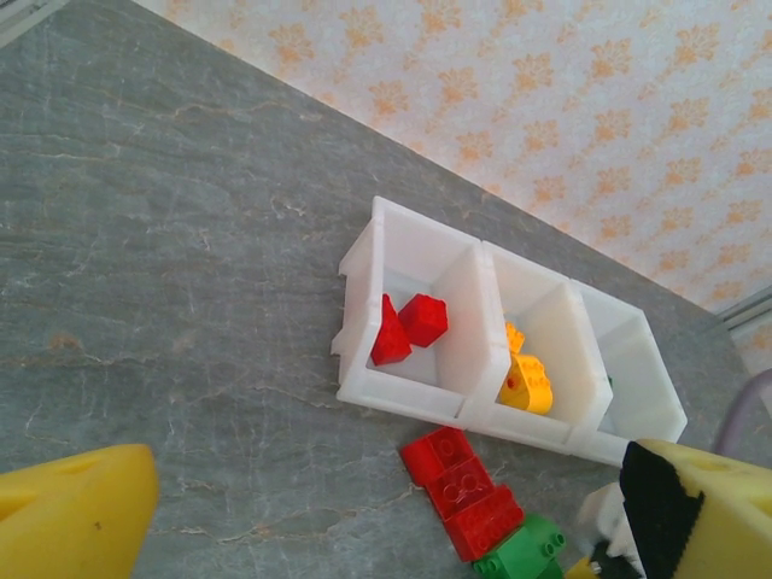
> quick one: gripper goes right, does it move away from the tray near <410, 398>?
No.
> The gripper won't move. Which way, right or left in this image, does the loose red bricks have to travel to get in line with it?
left
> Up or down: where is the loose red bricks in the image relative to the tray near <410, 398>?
down
